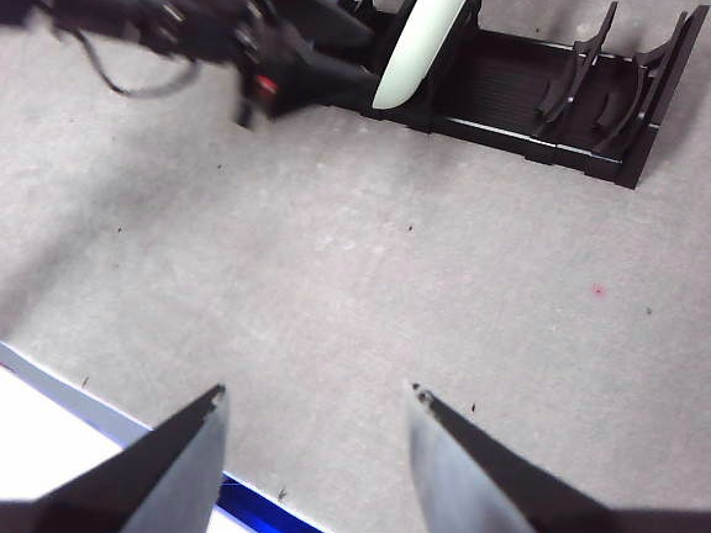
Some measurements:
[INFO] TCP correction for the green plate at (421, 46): 67 mm to the right, then 91 mm up
